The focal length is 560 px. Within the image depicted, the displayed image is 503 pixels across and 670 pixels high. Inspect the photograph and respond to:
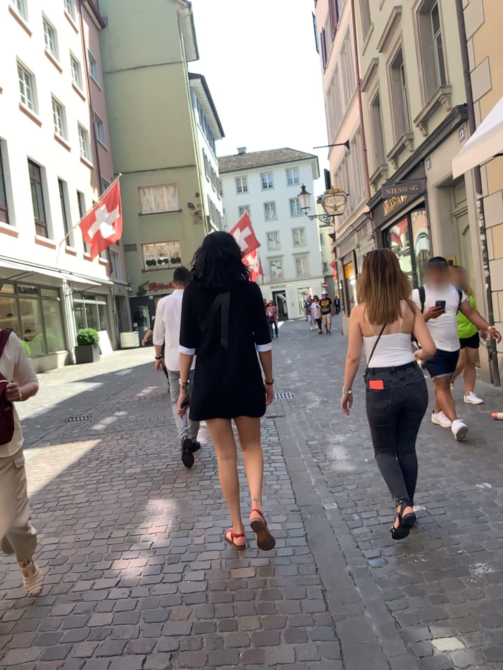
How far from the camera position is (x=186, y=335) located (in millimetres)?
3008

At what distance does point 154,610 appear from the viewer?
2.47m

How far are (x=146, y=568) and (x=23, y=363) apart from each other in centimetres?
121

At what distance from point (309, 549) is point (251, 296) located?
4.56ft

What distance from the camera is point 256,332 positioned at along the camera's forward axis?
9.90 ft

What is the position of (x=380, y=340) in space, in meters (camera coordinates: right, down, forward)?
(0.69, 0.04, 3.06)

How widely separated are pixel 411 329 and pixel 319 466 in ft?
5.87

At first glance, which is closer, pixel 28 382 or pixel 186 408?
pixel 28 382

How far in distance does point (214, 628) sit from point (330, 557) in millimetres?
807

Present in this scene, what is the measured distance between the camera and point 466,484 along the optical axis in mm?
3699

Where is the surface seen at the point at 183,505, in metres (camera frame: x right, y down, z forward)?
(-0.46, 1.16, 3.78)

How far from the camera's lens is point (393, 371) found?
304 centimetres

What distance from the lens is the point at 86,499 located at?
4.03 metres

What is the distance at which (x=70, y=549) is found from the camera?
10.5 feet

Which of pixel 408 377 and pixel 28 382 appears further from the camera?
pixel 408 377

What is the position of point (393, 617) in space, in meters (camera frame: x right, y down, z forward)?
(0.57, 1.16, 2.30)

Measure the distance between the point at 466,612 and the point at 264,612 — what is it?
0.82m

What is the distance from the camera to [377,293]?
305cm

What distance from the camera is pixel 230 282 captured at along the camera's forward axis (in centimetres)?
293

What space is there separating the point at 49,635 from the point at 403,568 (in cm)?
161
